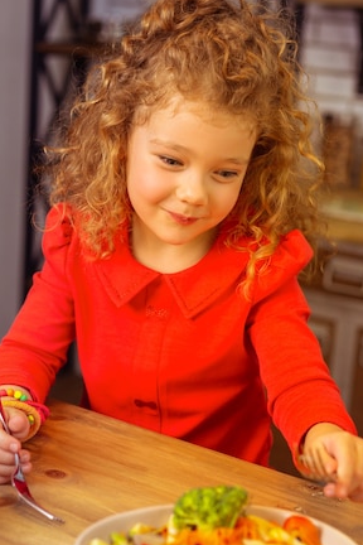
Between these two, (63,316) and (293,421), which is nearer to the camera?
(293,421)

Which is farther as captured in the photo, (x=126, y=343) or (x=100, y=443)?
(x=126, y=343)

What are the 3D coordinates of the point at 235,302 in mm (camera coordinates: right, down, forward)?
(84, 46, 1471)

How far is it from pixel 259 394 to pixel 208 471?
47 cm

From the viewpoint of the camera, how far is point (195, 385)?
153 cm

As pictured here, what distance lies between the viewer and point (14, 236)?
13.2ft

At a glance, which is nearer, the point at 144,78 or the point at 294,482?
the point at 294,482

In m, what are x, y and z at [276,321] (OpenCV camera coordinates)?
(0.14, 0.07, 1.43)

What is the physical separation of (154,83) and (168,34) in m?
0.08

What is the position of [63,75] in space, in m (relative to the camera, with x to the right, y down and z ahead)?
(-0.47, -0.79, 3.82)

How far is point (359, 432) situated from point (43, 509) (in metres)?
1.82

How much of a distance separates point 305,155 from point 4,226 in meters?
2.70

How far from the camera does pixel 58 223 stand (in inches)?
60.5

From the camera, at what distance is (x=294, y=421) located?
3.95 ft

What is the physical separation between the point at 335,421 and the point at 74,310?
1.72 ft

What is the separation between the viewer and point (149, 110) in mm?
1348

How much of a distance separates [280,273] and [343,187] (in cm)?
190

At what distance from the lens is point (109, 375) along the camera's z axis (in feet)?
5.07

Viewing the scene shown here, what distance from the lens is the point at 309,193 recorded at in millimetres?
1559

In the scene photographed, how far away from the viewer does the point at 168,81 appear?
4.38 feet

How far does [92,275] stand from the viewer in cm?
152
